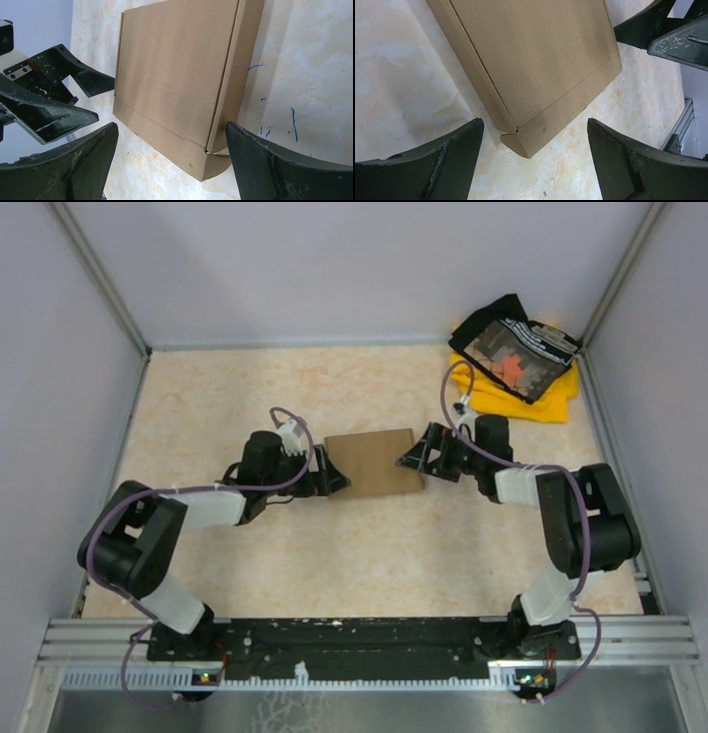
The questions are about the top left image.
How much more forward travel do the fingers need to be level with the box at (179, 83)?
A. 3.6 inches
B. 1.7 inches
B
